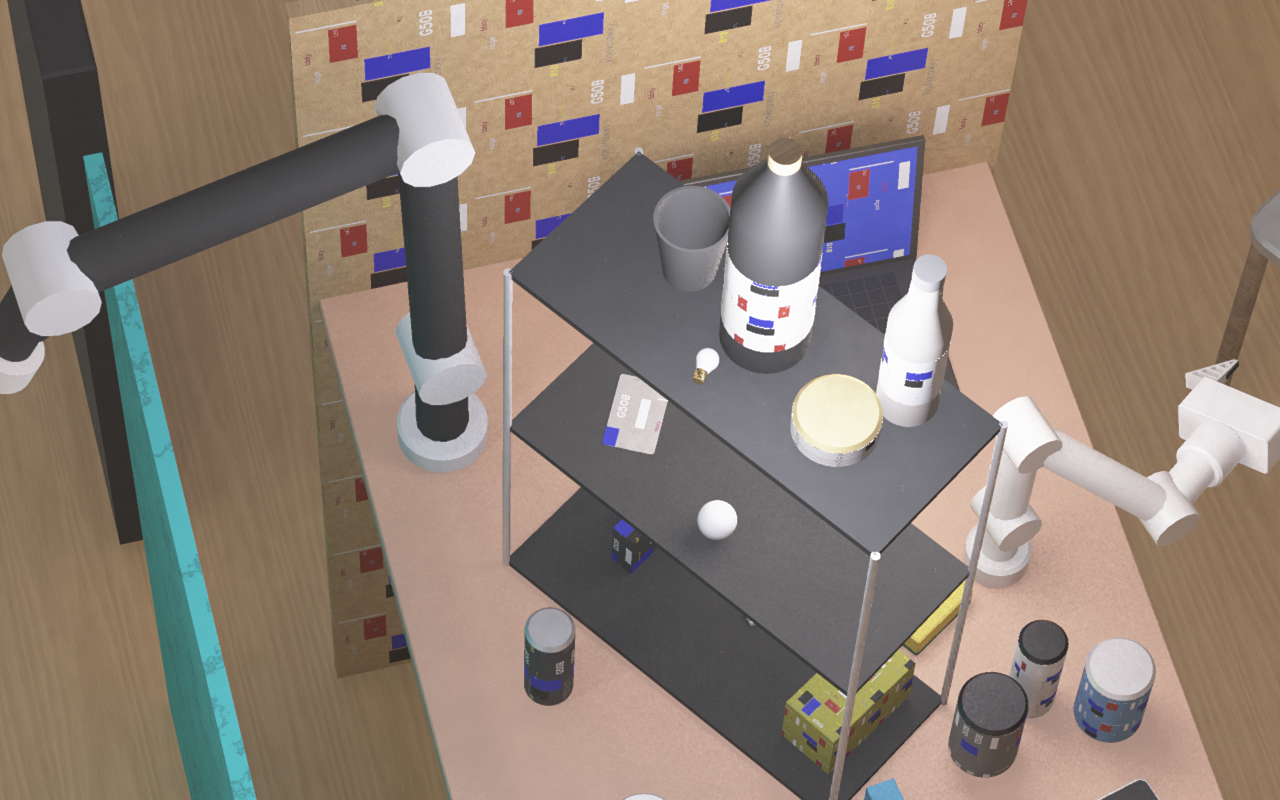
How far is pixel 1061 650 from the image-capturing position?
13.732 ft

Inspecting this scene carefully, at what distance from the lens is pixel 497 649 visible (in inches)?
169.89

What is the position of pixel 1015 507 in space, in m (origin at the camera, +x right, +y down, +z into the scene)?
(0.397, 0.114, 4.245)

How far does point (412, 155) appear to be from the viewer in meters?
3.88

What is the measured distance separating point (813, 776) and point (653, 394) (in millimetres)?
450

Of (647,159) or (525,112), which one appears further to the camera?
(525,112)

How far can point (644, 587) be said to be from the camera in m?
4.35

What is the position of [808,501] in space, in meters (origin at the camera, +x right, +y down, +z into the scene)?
(0.157, 0.094, 3.742)

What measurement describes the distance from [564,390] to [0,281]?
5.666 ft

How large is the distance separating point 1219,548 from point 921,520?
1.18m

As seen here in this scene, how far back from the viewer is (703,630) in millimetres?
4325

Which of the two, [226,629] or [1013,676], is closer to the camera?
[1013,676]

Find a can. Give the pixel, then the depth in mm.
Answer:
(988, 724), 4166 mm

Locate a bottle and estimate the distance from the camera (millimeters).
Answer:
(916,347), 3665 millimeters

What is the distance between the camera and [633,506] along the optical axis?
4067mm

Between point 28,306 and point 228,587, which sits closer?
point 28,306

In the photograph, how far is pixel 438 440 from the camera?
4401mm

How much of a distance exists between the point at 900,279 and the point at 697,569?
2.139ft

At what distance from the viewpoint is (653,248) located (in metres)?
3.88
